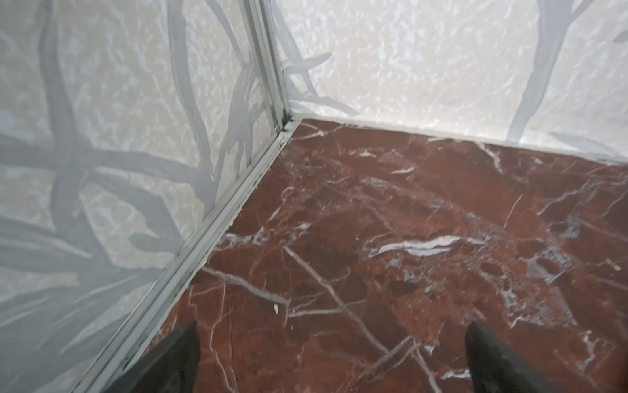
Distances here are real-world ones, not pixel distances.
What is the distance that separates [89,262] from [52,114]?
13.2 cm

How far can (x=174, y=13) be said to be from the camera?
30.7 cm

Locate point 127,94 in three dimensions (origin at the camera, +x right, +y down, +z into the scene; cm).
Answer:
(-18.5, -9.6, 28.4)

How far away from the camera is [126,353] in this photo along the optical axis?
0.30m

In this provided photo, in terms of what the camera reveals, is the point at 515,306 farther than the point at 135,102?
No

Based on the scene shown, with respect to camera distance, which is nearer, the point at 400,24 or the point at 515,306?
the point at 515,306

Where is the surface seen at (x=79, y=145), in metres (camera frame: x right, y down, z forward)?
(-0.207, -0.043, 0.259)

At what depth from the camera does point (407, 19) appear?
34.1 centimetres

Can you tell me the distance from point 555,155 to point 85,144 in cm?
53.5

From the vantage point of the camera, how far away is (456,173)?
1.122 feet

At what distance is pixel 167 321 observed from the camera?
10.77 inches

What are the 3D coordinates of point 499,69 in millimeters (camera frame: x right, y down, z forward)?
(248, -159, 336)

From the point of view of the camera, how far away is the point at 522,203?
29.9 cm

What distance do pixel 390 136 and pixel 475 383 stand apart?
14.06 inches

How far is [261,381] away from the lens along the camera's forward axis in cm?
23.0

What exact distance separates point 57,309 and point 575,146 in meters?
0.63

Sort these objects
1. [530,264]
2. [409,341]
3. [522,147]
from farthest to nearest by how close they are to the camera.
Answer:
[522,147]
[530,264]
[409,341]

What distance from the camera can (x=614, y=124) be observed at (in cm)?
32.3

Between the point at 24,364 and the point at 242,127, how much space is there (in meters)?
0.33

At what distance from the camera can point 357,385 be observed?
21.7 centimetres

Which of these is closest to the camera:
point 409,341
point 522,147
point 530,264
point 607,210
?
point 409,341

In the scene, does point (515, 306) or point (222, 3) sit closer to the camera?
point (515, 306)

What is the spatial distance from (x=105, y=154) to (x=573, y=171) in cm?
53.1
